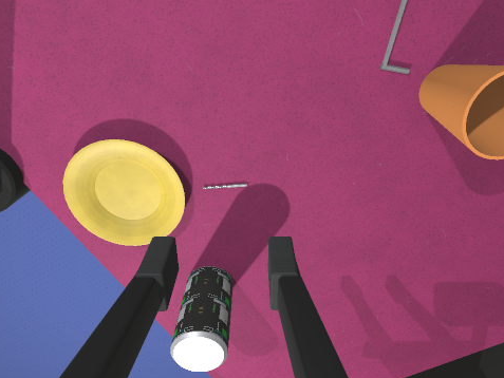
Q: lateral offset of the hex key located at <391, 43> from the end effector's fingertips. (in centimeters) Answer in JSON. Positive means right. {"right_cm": 16.1}
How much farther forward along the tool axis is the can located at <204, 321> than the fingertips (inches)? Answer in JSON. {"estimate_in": 6.3}
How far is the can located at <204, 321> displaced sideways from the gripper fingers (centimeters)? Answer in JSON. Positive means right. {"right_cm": -4.3}
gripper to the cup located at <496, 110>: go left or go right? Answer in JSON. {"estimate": "right"}
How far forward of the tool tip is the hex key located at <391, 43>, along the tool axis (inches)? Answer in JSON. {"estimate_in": 10.2}
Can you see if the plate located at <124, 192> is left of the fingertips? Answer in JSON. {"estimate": true}
